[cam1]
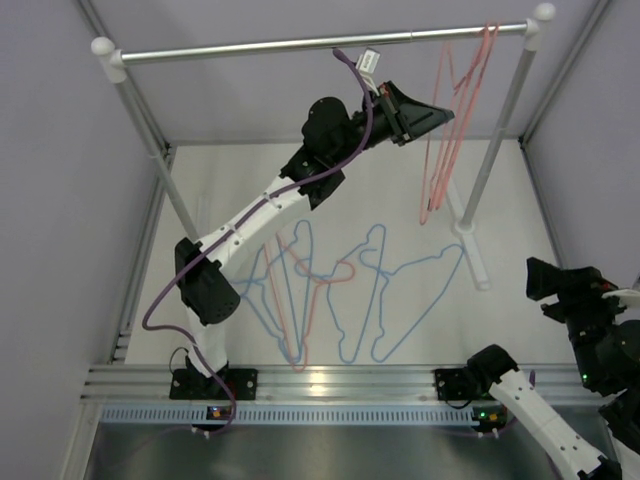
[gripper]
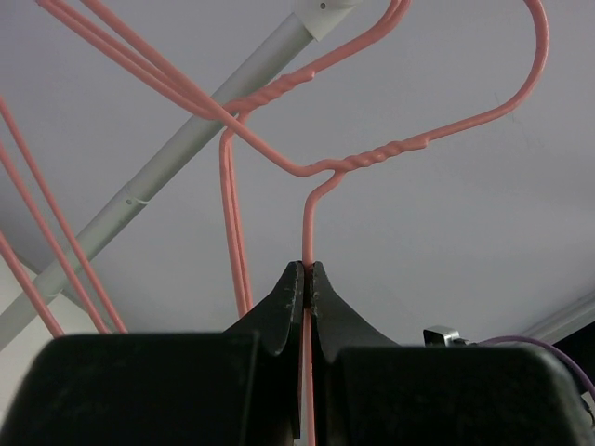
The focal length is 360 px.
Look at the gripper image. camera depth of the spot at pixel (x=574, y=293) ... 0.689 metres
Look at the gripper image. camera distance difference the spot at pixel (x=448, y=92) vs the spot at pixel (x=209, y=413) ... 0.525 metres
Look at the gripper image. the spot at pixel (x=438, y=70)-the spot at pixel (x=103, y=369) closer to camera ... The spot at pixel (x=103, y=369)
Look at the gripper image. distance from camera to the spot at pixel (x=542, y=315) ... 0.707 metres
